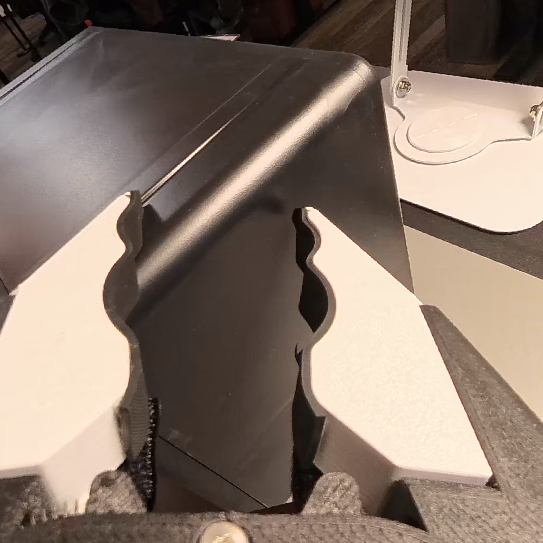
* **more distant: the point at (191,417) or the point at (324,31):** point at (324,31)
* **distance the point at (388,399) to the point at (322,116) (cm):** 10.7
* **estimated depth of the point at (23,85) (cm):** 26.8
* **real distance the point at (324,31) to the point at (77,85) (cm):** 261.2
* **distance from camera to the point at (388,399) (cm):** 7.7
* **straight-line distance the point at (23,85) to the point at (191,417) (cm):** 24.6
